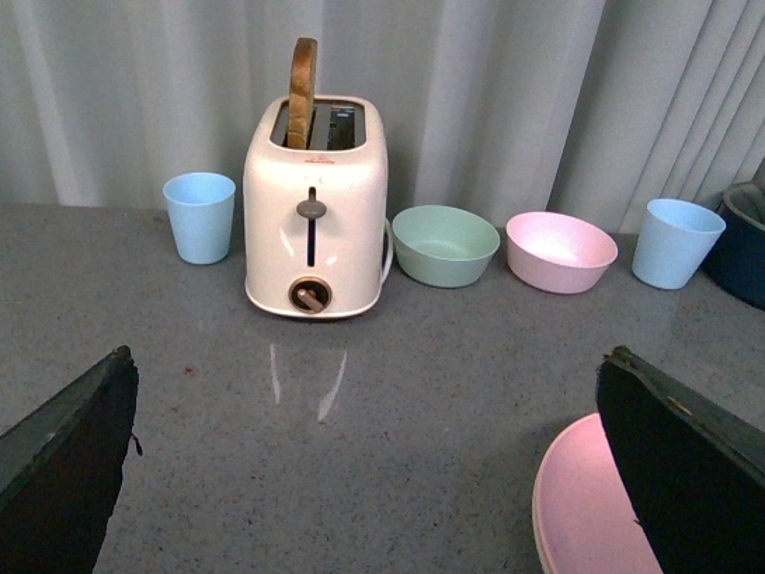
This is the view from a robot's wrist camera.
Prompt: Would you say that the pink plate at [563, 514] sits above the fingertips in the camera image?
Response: no

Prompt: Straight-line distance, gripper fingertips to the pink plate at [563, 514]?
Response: roughly 0.347 m

